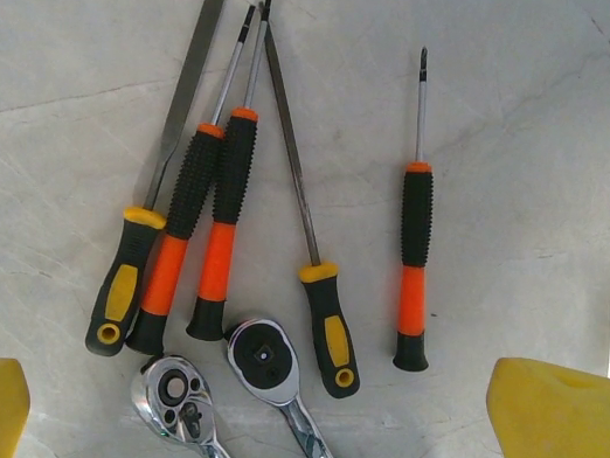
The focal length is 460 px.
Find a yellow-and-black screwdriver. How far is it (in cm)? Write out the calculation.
Pixel: (332, 338)
Opposite edges: (268, 27), (343, 396)
Span in the image = sqrt((343 - 268)^2 + (396 - 27)^2) = 377 px
Actual span ≈ 16.1 cm
Depth = focal length * actual span / span in the image = 460 * 16.1 / 377 = 19.6 cm
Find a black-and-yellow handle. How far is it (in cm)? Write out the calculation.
Pixel: (116, 303)
Opposite edges: (99, 354), (147, 210)
Span in the image = sqrt((147 - 99)^2 + (354 - 210)^2) = 152 px
Actual span ≈ 6.0 cm
Depth = focal length * actual span / span in the image = 460 * 6.0 / 152 = 18.2 cm
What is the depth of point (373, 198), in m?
0.21
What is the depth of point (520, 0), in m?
0.21
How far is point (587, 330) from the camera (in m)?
0.24
